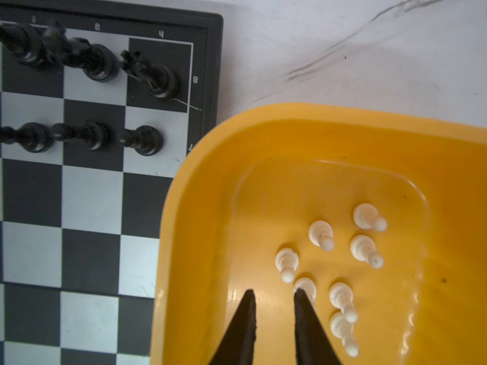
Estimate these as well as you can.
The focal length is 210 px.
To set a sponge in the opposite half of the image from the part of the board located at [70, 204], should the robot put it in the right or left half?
Right.
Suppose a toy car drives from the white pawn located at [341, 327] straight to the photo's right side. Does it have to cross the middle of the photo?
No.
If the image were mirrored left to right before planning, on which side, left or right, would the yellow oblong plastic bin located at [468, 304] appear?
Left.
